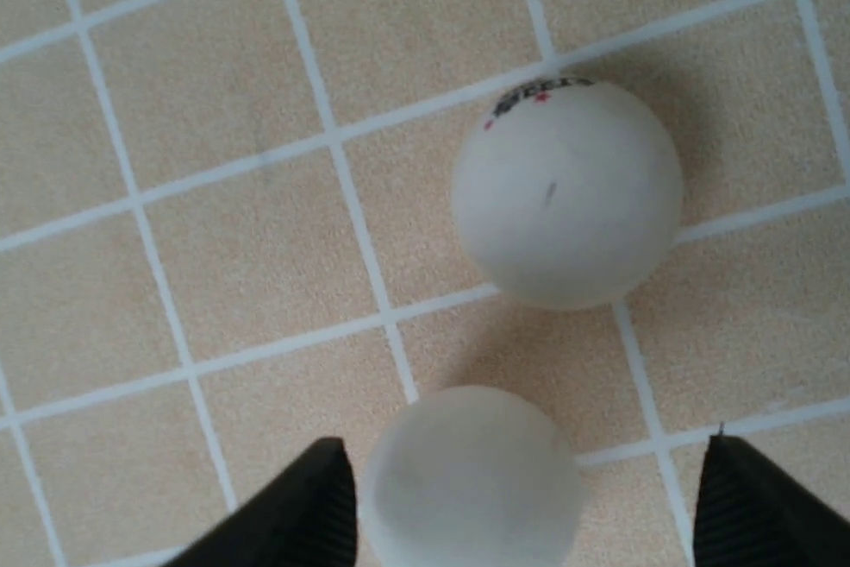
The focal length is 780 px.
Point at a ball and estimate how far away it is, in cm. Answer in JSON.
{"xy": [568, 187], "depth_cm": 11.9}
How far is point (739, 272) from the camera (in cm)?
15.1
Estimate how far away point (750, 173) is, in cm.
14.9
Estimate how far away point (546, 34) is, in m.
0.153
